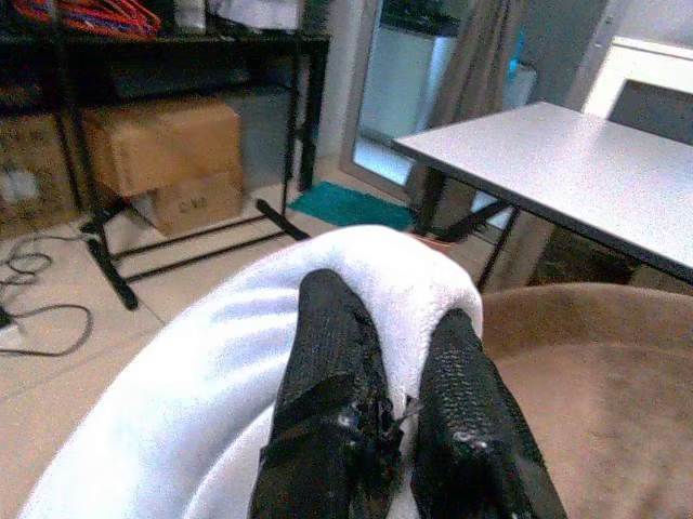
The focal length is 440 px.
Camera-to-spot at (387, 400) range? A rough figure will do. 64 millimetres.
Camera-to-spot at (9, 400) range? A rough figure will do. 970 millimetres.
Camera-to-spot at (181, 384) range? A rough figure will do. 101 millimetres.
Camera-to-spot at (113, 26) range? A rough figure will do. 988 millimetres.
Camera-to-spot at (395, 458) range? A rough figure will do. 61 millimetres.
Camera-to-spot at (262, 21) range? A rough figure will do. 1349 millimetres.
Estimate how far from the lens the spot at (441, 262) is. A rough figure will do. 87 millimetres.
